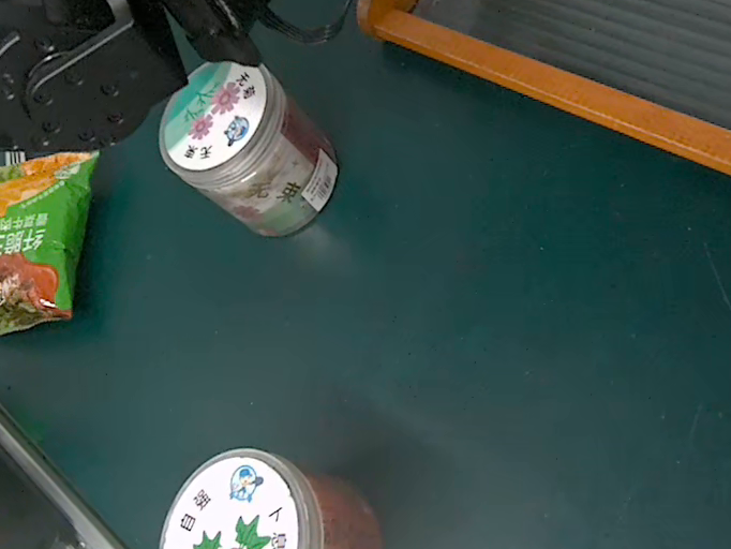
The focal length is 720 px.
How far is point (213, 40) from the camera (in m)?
0.29
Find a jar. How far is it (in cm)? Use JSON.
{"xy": [239, 141], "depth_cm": 43.4}
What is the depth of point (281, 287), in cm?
49.7
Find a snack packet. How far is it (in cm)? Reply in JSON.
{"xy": [17, 243], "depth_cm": 54.8}
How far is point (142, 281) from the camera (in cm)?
54.5
